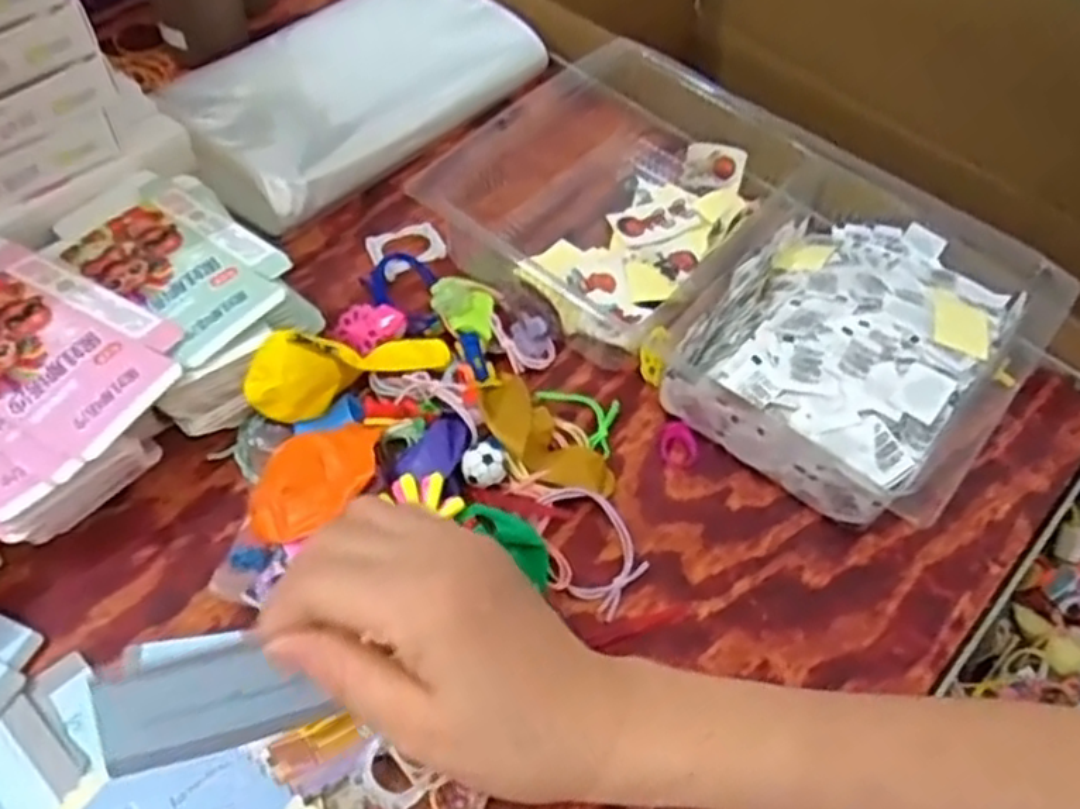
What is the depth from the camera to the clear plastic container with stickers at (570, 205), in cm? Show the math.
Edges: (510, 302), (730, 93)
Physical span across the view ≈ 18.9 cm
Apparent span = sqrt((730 - 510)^2 + (302 - 93)^2) = 303 px
Focal length ≈ 930 px
Distance = focal length * physical span / apparent span = 930 * 18.9 / 303 = 58.0 cm
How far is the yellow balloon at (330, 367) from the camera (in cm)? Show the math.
Edges: (252, 357), (445, 367)
Physical span across the view ≈ 9.9 cm
Apparent span = sqrt((445 - 252)^2 + (367 - 357)^2) = 193 px
Distance = focal length * physical span / apparent span = 930 * 9.9 / 193 = 47.7 cm
